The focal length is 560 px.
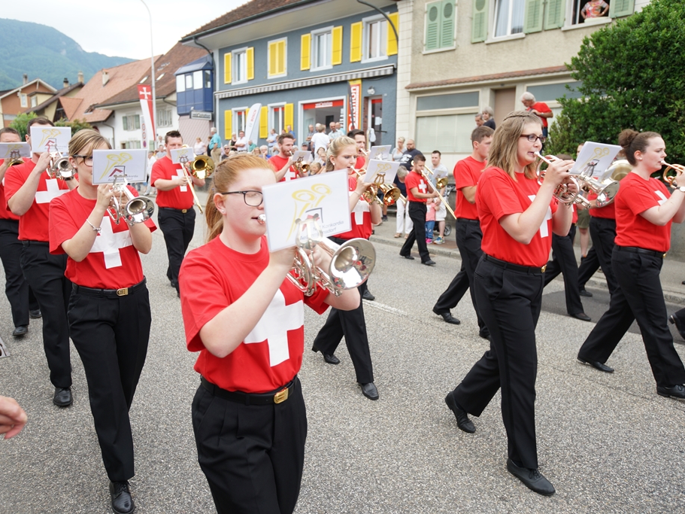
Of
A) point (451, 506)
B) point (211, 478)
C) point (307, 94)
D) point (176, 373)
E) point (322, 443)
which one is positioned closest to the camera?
point (211, 478)

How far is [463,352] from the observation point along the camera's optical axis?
218 inches

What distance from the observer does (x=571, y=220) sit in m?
3.83

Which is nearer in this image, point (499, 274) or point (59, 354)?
point (499, 274)

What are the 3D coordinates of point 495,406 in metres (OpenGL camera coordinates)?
(1.18, -1.15, -4.38)

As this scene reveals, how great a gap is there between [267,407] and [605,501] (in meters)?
2.25

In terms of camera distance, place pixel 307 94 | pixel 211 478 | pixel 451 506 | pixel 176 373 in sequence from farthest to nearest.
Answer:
pixel 307 94
pixel 176 373
pixel 451 506
pixel 211 478

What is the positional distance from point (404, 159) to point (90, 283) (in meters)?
11.7

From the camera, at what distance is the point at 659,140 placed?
4.62 m

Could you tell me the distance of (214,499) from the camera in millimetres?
2052

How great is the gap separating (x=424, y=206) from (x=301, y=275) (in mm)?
8573

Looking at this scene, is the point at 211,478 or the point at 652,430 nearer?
the point at 211,478

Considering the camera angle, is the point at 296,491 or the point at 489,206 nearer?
the point at 296,491

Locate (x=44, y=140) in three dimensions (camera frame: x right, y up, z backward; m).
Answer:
(-2.46, 0.96, -4.59)

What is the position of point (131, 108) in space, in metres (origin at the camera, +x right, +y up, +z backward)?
(-16.84, 11.80, -44.46)

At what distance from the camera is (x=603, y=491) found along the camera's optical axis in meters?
3.28

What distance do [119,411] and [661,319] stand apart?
407 cm

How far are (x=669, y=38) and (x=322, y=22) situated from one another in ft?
50.5

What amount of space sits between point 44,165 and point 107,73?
60.0 m

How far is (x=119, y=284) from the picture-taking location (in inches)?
127

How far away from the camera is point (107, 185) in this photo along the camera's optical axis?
3.07 meters

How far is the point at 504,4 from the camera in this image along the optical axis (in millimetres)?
16475

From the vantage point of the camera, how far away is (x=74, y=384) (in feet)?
15.2
